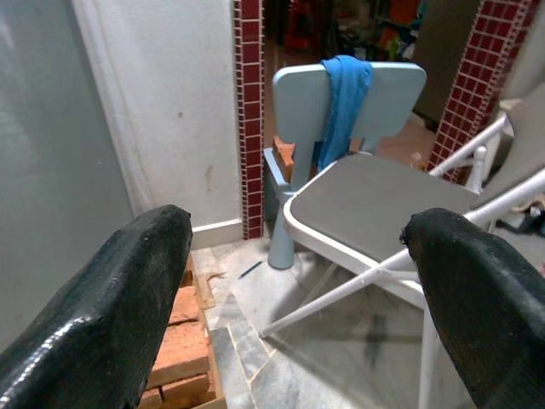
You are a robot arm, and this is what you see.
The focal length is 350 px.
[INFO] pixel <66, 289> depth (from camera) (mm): 61
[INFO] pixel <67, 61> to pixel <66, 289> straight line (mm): 446
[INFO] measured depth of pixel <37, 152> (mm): 445
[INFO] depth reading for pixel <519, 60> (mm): 1209
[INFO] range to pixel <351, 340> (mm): 926
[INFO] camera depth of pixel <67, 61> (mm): 409
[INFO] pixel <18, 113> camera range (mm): 414
